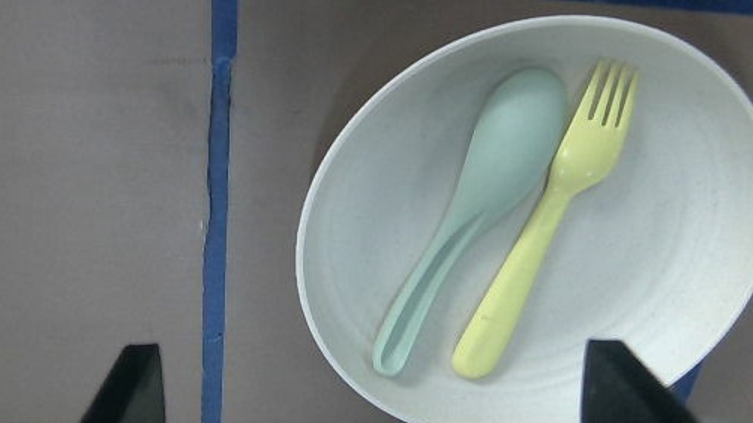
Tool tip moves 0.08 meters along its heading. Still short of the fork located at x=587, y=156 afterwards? yep
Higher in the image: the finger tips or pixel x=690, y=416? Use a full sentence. The finger tips are higher in the image.
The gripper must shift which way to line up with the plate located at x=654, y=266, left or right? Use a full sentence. To bring the tool in line with the plate located at x=654, y=266, nudge it right.
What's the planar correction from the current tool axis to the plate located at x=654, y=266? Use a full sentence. The alignment correction needed for the plate located at x=654, y=266 in gripper coordinates is 136 millimeters right and 30 millimeters down.
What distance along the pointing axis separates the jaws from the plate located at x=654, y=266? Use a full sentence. In the pointing direction, the distance still to close between the jaws and the plate located at x=654, y=266 is 158 millimeters.
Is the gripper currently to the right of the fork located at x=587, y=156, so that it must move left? nope
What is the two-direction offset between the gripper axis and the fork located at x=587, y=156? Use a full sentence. The alignment correction needed for the fork located at x=587, y=156 in the tool frame is 90 millimeters right and 25 millimeters up.
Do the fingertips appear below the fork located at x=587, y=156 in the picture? Yep.
